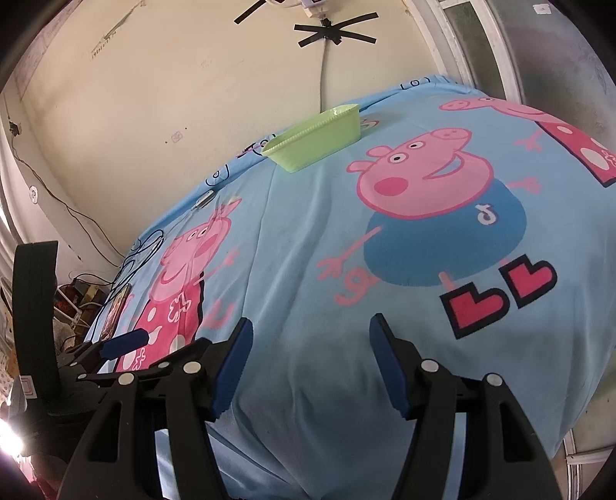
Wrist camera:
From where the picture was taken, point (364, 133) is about 348 mm away.
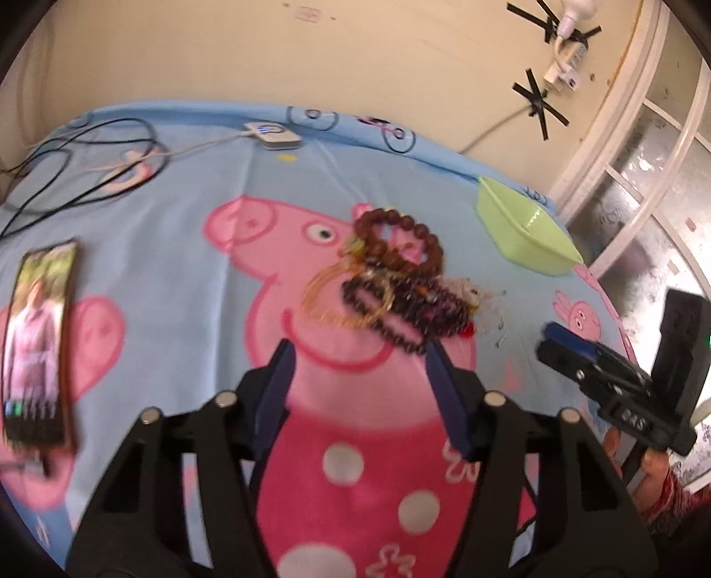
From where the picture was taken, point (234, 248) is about 201 mm away.
